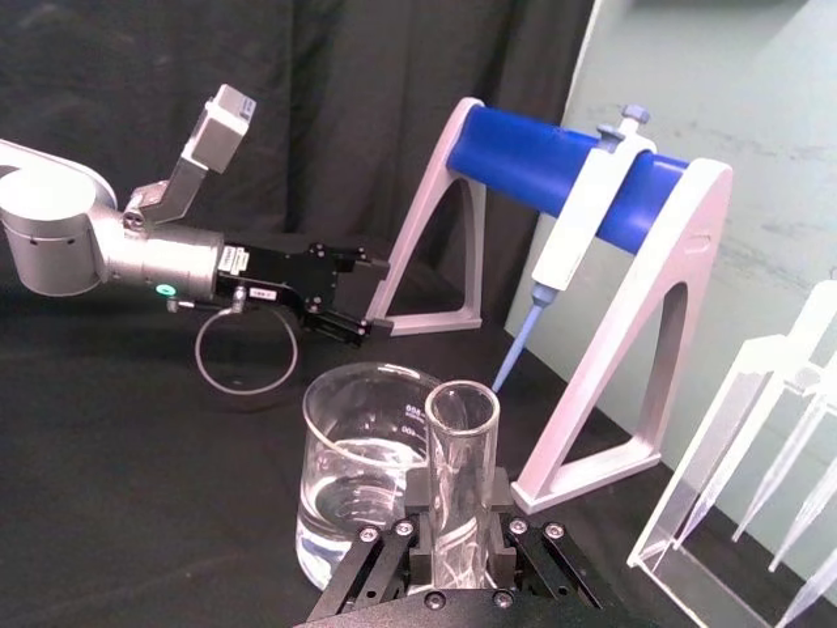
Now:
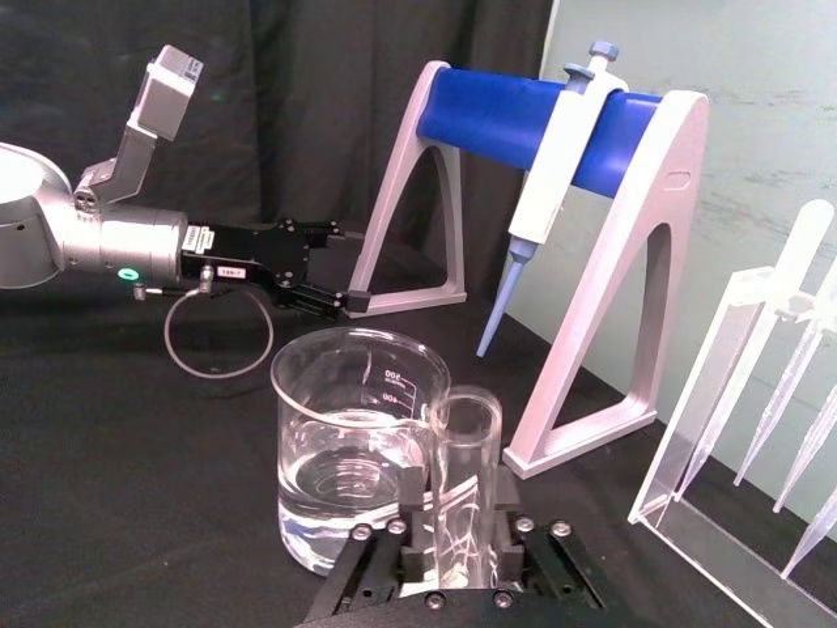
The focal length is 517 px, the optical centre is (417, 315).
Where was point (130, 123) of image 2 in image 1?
[184, 154]
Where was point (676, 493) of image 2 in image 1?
[676, 541]
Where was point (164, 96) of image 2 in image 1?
[219, 133]
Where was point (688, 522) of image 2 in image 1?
[685, 570]
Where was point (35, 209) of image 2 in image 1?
[86, 225]
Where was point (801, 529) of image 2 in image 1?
[796, 586]
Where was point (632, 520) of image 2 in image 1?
[631, 563]
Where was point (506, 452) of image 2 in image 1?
[514, 485]
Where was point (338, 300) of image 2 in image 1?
[362, 328]
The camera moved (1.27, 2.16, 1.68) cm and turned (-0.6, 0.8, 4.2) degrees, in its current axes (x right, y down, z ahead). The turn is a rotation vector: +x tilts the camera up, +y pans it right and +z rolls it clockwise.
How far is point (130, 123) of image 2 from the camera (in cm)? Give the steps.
In image 1: (184, 154)
Lens distortion: small
Corrected for the turn = (184, 154) rotated by (0.6, -0.8, -4.2) degrees = (163, 165)
Disparity in y = 165 - 123 = 42 px
Pixels from centre = 165 - 315 = -150 px
Depth = (focal length × move down - pixels from centre × move ahead) / disparity = (517 × 2.16 - (-150) × 1.68) / 42 = (1116.72 - (-252)) / 42 = 1368.72 / 42 = 32.6 cm
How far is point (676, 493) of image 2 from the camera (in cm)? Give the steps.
In image 1: (676, 541)
Lens distortion: small
Corrected for the turn = (676, 541) rotated by (0.6, -0.8, -4.2) degrees = (681, 514)
Disparity in y = 514 - 493 = 21 px
Pixels from centre = 514 - 315 = 199 px
Depth = (focal length × move down - pixels from centre × move ahead) / disparity = (517 × 2.16 - 199 × 1.68) / 21 = (1116.72 - 334.32) / 21 = 782.4 / 21 = 37.3 cm
